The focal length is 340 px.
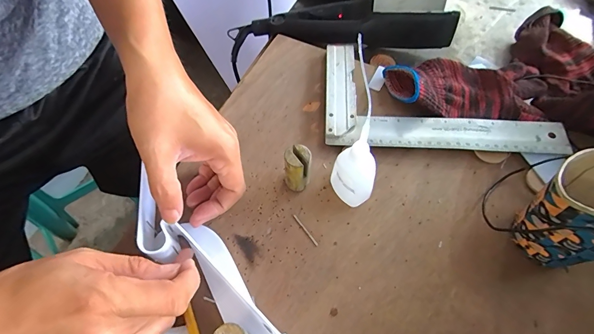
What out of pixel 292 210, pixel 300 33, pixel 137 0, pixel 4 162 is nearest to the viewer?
pixel 137 0

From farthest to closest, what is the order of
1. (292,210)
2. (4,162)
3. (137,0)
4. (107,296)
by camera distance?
(4,162) → (292,210) → (137,0) → (107,296)

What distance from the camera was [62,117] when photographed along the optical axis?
0.399m

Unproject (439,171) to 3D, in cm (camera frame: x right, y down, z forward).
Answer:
(15.0, 0.4, 35.7)

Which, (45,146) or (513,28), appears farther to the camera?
(513,28)

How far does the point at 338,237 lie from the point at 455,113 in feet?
0.656

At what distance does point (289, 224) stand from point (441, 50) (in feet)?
1.077

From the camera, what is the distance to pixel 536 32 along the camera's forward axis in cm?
45.7

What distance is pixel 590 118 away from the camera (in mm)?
359

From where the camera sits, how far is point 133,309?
0.209m

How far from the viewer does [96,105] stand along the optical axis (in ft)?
1.356

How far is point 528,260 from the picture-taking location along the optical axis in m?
0.307

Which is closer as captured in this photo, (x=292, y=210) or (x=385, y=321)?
(x=385, y=321)

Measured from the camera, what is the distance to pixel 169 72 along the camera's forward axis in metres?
0.267

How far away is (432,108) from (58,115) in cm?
43.1

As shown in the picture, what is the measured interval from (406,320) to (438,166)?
0.162 meters

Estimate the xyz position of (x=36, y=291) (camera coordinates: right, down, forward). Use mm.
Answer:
(-156, 75, 203)

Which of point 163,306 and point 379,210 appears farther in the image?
point 379,210

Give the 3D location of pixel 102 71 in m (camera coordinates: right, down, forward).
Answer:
(-0.235, -0.115, 0.409)

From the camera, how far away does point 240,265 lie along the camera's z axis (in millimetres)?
308

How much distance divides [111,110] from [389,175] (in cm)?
34.2

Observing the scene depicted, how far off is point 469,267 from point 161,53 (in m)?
0.322

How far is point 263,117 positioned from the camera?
15.43 inches
